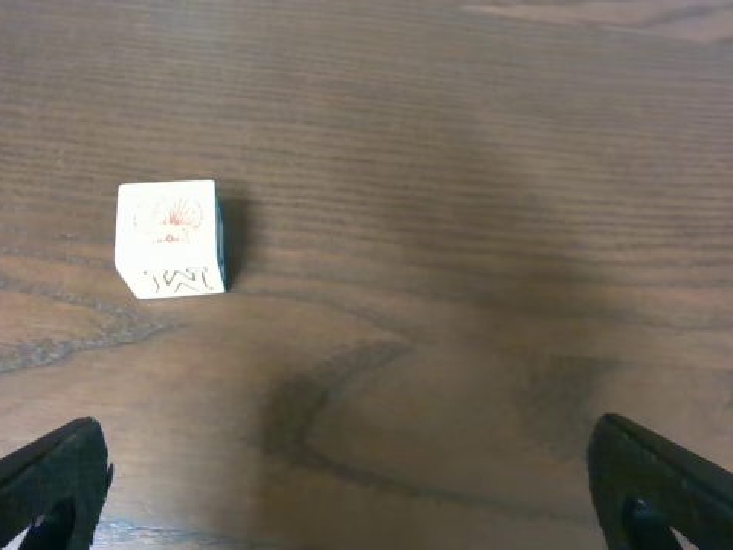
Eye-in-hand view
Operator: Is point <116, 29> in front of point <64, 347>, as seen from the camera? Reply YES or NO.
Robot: NO
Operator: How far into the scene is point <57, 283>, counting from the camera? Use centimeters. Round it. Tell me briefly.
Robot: About 17 centimeters.
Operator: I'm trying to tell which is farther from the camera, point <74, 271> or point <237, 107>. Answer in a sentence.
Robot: Point <237, 107> is further.
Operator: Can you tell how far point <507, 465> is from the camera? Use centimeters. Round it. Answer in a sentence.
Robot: The camera is 17 centimeters from point <507, 465>.
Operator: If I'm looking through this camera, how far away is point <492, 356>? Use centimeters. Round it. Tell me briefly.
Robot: Somewhere near 18 centimeters.
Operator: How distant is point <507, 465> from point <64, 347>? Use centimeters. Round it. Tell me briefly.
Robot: Approximately 15 centimeters.
